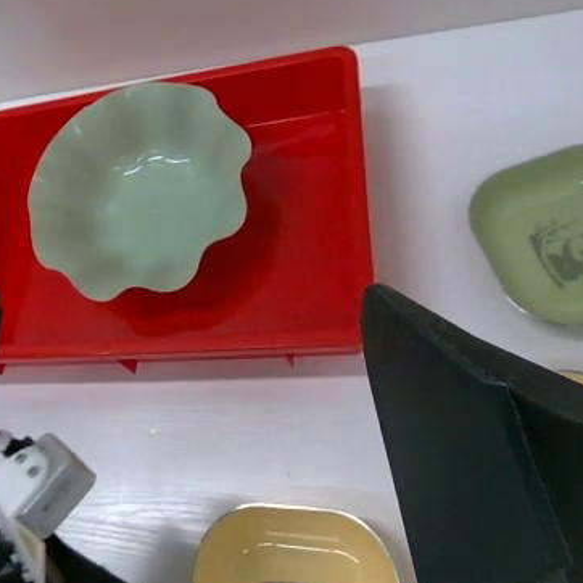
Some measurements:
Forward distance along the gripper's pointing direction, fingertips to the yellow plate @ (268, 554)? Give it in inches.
1.1 in forward.

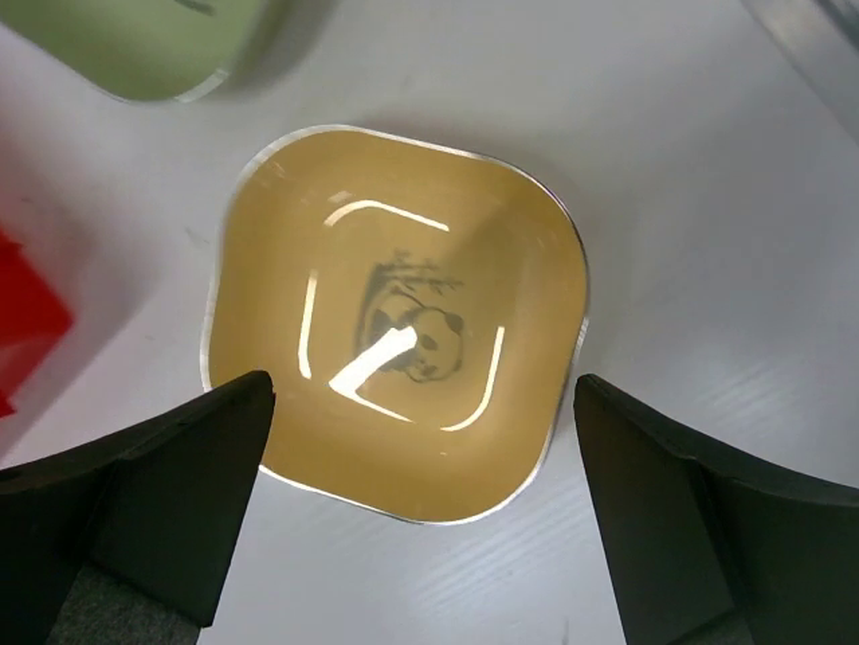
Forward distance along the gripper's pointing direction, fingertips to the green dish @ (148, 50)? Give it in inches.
6.3 in forward.

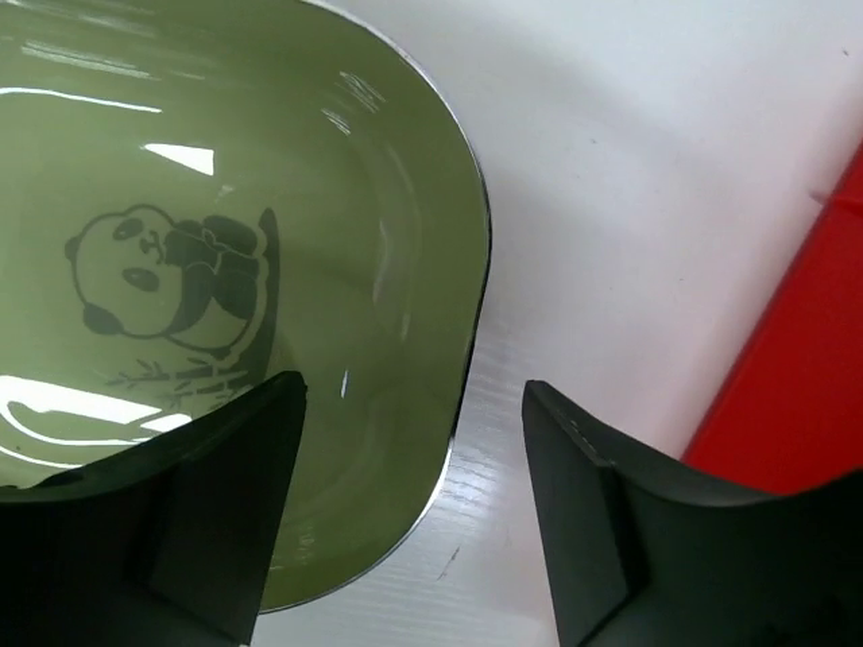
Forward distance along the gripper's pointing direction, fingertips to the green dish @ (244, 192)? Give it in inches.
1.0 in forward.

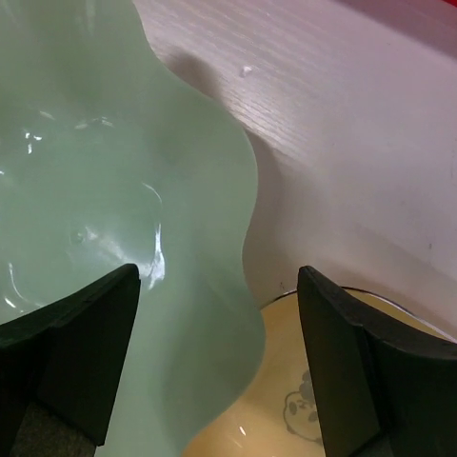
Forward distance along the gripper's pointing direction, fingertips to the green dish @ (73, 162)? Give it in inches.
3.0 in forward.

